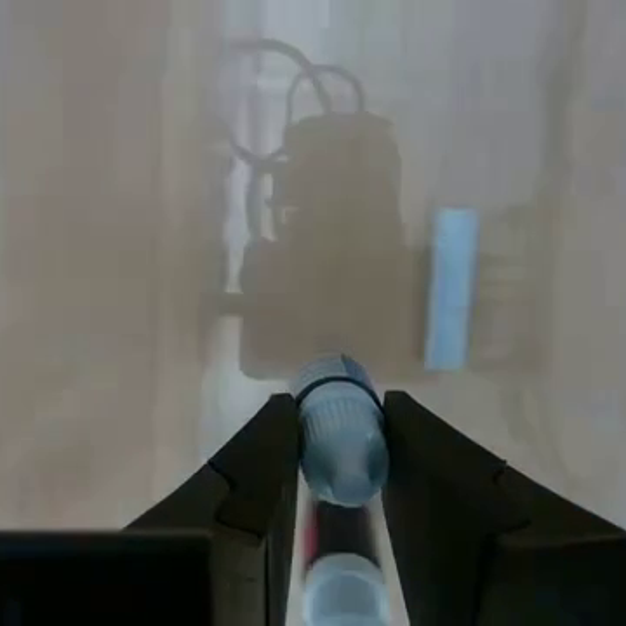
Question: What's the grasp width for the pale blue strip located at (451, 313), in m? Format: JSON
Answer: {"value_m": 0.011}

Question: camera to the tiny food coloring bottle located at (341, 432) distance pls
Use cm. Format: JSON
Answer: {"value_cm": 9.3}

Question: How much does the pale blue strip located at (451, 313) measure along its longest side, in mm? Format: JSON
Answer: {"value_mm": 40}

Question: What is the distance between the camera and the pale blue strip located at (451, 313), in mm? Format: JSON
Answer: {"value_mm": 140}

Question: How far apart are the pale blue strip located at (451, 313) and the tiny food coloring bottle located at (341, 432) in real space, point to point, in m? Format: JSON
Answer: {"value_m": 0.060}

